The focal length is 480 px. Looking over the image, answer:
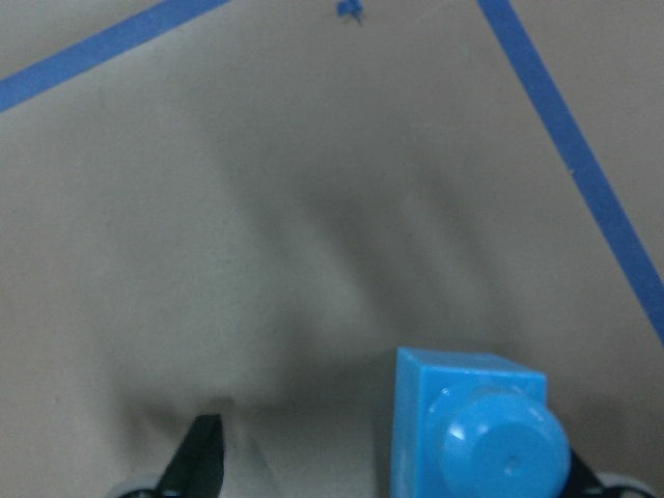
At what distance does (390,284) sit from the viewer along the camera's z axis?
0.511 ft

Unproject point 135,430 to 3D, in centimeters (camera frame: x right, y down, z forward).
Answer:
(-6.3, 5.6, 15.1)

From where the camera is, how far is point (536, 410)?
0.374 ft

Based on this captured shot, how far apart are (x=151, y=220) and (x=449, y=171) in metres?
0.098

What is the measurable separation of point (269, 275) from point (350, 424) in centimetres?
5.4

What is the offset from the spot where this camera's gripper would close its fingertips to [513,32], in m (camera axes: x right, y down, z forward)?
(0.048, -0.131, 0.002)

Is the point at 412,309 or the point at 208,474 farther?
the point at 412,309

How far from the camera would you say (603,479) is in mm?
146

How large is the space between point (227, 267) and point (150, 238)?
2.6cm

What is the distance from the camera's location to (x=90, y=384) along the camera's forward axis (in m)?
0.152

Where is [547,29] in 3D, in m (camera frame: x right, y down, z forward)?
(0.072, -0.075, 0.162)

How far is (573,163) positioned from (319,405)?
11.5 cm

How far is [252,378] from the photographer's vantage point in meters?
0.152

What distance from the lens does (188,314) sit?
0.154 meters

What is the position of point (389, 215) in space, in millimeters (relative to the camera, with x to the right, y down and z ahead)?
(18, -12, 157)

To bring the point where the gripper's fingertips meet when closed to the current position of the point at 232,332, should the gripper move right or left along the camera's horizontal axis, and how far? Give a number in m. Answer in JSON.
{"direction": "left", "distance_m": 0.045}

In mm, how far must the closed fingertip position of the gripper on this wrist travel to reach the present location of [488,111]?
111

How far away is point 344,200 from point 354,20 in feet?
0.201

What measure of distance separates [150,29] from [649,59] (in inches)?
6.63

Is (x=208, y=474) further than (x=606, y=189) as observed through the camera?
No

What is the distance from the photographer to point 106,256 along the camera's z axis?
154 mm

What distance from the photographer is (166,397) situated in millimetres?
152

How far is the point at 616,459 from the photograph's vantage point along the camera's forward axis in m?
0.154
